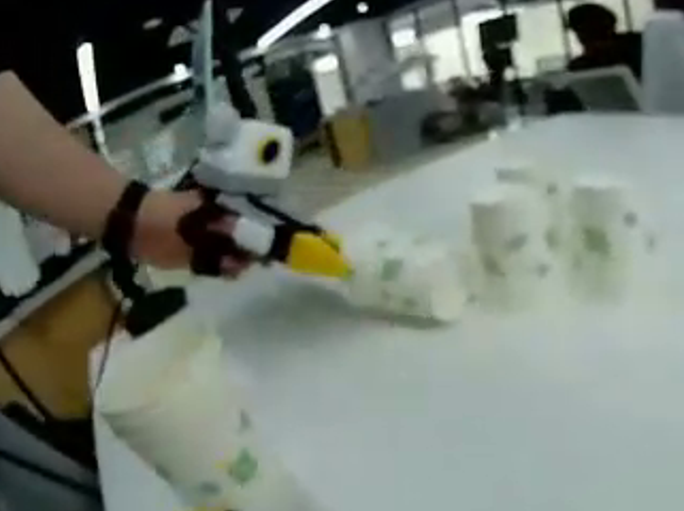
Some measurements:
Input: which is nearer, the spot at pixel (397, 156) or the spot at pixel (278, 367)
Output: the spot at pixel (278, 367)
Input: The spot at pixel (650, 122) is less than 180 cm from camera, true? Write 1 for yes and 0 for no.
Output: 1
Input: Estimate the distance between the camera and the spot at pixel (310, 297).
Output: 45.6 cm
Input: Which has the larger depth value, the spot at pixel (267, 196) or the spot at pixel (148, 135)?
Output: the spot at pixel (148, 135)
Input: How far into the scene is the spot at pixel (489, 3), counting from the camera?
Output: 494.6 cm
